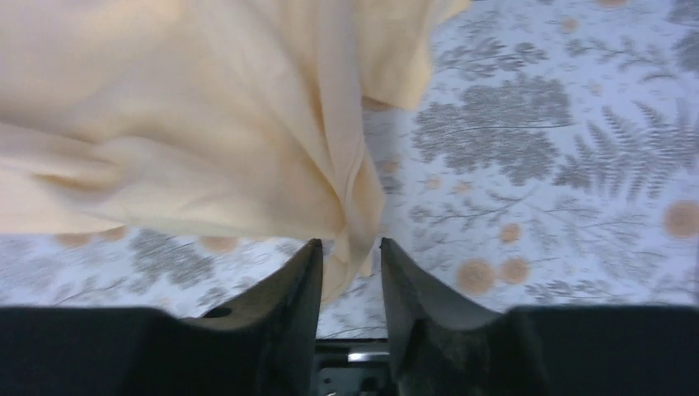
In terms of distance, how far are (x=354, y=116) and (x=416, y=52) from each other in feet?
0.301

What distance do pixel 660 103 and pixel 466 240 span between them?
228mm

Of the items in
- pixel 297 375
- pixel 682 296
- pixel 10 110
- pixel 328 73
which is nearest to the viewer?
pixel 297 375

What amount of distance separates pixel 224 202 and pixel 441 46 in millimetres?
245

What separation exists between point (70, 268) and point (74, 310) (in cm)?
41.2

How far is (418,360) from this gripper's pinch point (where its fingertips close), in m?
0.093

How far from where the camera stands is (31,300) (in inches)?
14.03

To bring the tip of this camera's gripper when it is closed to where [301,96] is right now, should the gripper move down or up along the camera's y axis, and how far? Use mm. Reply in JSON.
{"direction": "up", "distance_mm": 109}

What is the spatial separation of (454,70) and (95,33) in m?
0.330

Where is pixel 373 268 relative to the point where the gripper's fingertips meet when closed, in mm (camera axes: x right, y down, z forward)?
(22, 48, 208)

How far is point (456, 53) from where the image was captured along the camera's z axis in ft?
1.093

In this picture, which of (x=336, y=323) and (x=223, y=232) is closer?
(x=223, y=232)

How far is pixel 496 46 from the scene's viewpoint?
0.333 meters

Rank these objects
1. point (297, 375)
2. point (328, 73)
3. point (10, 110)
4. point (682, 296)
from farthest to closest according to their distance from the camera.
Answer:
point (682, 296) > point (10, 110) > point (328, 73) > point (297, 375)

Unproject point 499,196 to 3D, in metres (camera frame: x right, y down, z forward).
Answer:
(0.145, -0.005, 0.350)

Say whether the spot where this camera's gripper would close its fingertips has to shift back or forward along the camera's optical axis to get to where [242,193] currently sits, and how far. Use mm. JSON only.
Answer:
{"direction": "forward", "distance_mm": 166}

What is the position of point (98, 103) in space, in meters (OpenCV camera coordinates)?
(-0.231, -0.089, 0.320)

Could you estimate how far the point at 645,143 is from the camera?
0.345 meters

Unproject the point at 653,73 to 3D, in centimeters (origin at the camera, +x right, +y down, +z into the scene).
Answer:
(28.7, -12.3, 33.7)

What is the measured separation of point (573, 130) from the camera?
0.343 meters

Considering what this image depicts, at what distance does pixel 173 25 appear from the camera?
0.317 m

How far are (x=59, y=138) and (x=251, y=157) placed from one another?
0.169 m

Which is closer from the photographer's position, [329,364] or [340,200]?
[340,200]

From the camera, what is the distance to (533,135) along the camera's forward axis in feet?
1.126

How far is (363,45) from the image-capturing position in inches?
12.85

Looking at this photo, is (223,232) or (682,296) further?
(682,296)

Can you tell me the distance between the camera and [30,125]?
1.048ft
